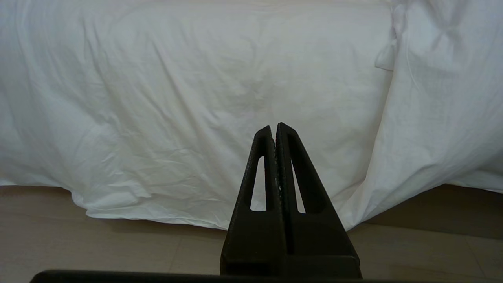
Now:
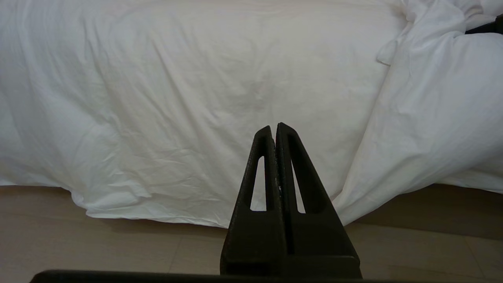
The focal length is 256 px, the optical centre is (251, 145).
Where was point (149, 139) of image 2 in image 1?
[149, 139]
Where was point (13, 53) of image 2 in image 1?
[13, 53]
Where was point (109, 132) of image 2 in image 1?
[108, 132]
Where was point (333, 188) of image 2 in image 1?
[334, 188]
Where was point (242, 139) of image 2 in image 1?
[242, 139]
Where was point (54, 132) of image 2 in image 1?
[54, 132]
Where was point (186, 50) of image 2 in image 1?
[185, 49]
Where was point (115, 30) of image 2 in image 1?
[115, 30]
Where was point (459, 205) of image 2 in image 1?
[460, 205]
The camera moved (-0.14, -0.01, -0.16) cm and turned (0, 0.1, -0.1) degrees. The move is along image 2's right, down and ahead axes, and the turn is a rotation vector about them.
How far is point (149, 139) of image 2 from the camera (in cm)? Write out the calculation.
In image 1: (149, 139)
Lens distortion: small
Corrected for the turn = (149, 139) rotated by (0, -0.1, 0.1) degrees = (148, 139)
Disparity in x = 148 − 149 = -1 px, too small to triangulate
Depth ≈ 50.8 cm
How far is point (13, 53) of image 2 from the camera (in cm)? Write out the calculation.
In image 1: (13, 53)
Lens distortion: small
Corrected for the turn = (13, 53) rotated by (0, -0.1, 0.1) degrees = (12, 52)
Disparity in x = 12 − 13 = -1 px, too small to triangulate
Depth ≈ 53.0 cm
